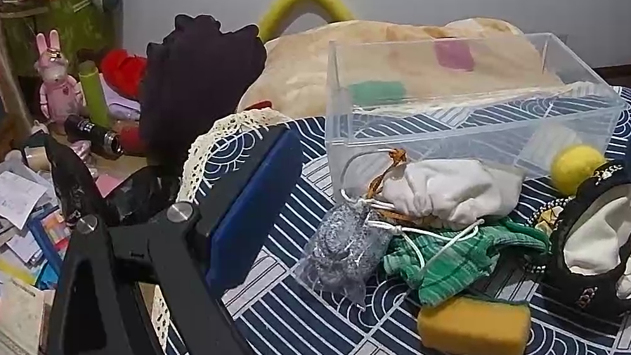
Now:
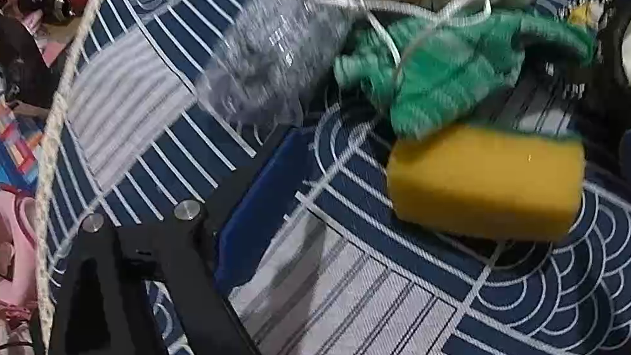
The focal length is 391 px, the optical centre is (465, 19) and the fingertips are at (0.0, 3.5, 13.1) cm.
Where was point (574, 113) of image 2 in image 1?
[541, 281]
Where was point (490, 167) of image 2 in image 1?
[476, 320]
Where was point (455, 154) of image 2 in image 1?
[455, 313]
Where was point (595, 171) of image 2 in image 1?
[554, 317]
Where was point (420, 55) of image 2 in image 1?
[435, 262]
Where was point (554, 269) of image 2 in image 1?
out of view
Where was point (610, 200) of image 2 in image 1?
[563, 334]
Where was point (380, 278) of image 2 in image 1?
out of view
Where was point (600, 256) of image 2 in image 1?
out of view
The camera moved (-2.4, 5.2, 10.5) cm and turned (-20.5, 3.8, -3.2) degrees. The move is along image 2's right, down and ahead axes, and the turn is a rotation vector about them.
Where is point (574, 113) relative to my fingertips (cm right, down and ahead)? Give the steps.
In image 1: (541, 281)
Lens distortion: too large to triangulate
Estimated depth ≈ 18.3 cm
Right of the camera ≈ 5.4 cm
Down from the camera ≈ 4.6 cm
Offset = (right, down, depth) - fingertips = (5.4, 4.6, 18.3) - (0.0, 3.5, 13.1) = (5.4, 1.1, 5.2) cm
Between the fingers? no
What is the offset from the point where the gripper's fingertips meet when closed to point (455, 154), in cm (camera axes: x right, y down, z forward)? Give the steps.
In image 1: (455, 313)
Lens distortion: too large to triangulate
Estimated depth ≈ 11.9 cm
Right of the camera ≈ -0.3 cm
Down from the camera ≈ 4.3 cm
Offset = (right, down, depth) - fingertips = (-0.3, 4.3, 11.9) - (0.0, 3.5, 13.1) = (-0.3, 0.8, -1.2) cm
Between the fingers? yes
